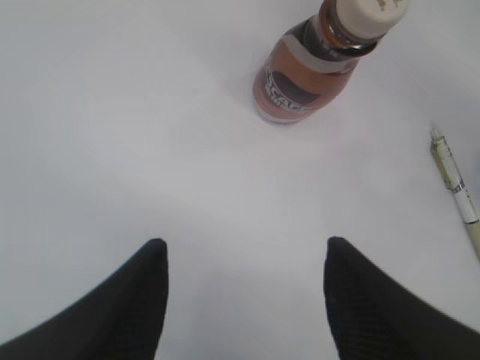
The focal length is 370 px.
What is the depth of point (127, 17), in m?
0.307
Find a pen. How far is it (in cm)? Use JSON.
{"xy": [457, 191], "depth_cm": 34.6}
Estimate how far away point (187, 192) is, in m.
0.301
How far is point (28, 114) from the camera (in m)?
0.285
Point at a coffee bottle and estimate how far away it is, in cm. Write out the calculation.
Position in the image: (315, 71)
Edges: (296, 25), (352, 72)
Span in pixels = sqrt((352 - 296)**2 + (72 - 25)**2) = 73 px
Physical span ~ 4.5 cm
Depth = focal length * physical span / span in pixels = 370 * 4.5 / 73 = 22.8 cm
